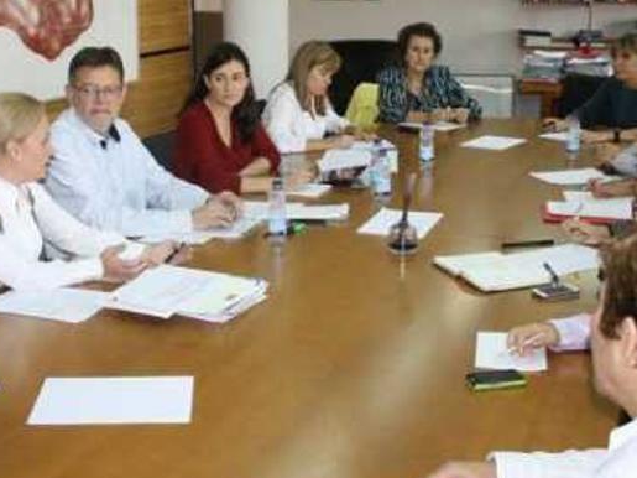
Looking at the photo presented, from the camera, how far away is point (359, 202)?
3845mm

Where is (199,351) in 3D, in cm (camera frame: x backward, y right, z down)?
(-232, -25, 24)

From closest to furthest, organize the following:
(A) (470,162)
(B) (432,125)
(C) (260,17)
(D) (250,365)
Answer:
(D) (250,365), (A) (470,162), (B) (432,125), (C) (260,17)

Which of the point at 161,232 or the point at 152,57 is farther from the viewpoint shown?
the point at 152,57

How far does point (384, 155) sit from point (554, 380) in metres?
2.10

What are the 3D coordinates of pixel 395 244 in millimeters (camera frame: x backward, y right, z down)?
(-3201, 225, 16)

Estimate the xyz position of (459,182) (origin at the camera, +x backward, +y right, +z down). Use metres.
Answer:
(-4.22, 0.54, -0.22)

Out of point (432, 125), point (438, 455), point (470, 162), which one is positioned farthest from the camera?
point (432, 125)

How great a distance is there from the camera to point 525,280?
287 cm

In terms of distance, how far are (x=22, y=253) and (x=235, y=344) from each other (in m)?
0.80

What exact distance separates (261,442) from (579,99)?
500cm

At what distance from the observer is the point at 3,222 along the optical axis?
2876 millimetres

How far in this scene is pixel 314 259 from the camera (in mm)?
3081

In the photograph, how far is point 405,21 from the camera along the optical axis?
8.27m

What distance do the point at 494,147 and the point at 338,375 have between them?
3.02 m

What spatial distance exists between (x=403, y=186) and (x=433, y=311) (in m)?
1.53

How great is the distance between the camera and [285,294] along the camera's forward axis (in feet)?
9.00

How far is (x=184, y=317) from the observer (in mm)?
2516

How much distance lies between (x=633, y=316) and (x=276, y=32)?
215 inches

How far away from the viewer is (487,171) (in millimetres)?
4462

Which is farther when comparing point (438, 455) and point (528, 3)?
point (528, 3)

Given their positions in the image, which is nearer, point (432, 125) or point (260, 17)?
point (432, 125)

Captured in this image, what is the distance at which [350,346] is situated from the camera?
7.79ft
